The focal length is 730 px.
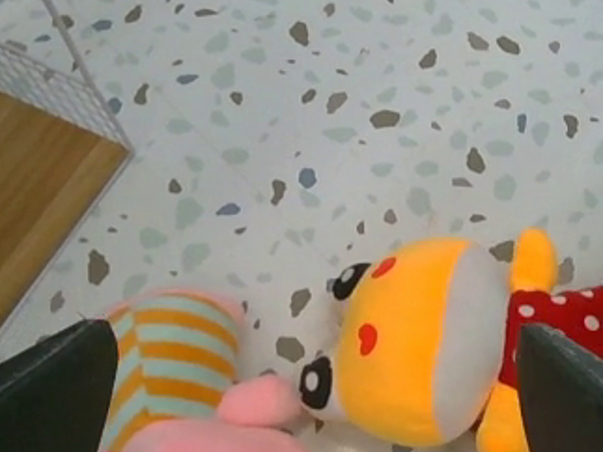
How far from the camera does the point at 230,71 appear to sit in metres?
0.54

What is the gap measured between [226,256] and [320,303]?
0.07 meters

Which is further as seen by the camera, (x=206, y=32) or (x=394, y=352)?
(x=206, y=32)

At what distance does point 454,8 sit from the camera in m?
0.55

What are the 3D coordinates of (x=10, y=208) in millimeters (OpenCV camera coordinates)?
(-190, -12, 490)

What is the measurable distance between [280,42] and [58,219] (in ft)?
0.68

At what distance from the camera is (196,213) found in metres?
0.49

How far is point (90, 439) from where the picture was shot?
0.14 meters

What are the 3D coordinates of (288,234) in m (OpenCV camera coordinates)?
(-0.008, 0.005, 0.476)

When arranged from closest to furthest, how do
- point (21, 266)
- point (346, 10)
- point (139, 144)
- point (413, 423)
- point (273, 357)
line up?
1. point (413, 423)
2. point (273, 357)
3. point (21, 266)
4. point (139, 144)
5. point (346, 10)

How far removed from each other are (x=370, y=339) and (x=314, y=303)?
0.10m

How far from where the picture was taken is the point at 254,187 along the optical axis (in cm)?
49.4

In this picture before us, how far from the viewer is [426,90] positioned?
1.697 feet

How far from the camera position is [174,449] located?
33.9 cm

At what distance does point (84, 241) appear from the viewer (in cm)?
48.8

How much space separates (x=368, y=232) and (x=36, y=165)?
230 mm

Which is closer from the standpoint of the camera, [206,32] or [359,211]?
[359,211]

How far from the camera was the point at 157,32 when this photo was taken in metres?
0.57

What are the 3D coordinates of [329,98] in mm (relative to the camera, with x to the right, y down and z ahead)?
(21, -92, 522)

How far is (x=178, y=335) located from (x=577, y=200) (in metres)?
0.27

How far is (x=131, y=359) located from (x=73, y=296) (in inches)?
4.82

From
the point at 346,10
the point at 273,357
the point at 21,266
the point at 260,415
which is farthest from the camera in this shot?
the point at 346,10

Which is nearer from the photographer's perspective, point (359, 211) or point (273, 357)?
point (273, 357)
